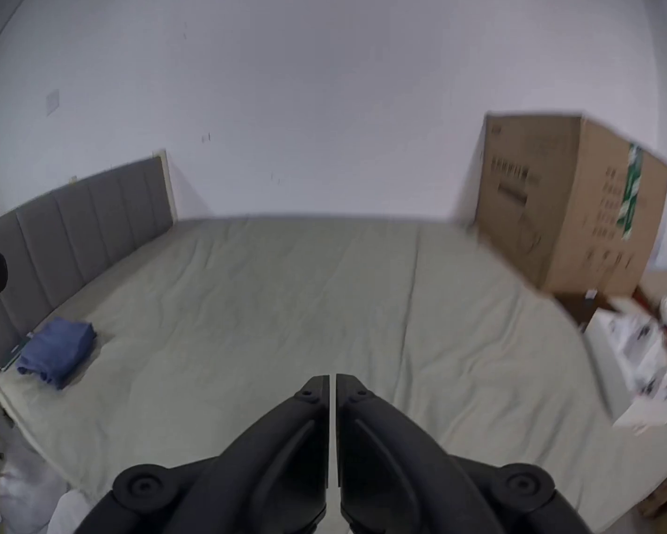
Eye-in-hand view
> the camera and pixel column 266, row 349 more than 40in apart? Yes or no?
No.
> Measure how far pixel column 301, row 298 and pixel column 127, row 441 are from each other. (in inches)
18.4in.
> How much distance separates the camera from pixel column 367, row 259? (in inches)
31.0in.
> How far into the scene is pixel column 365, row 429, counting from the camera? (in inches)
2.8in.
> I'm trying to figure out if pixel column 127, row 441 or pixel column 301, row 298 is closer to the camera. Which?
Pixel column 127, row 441.
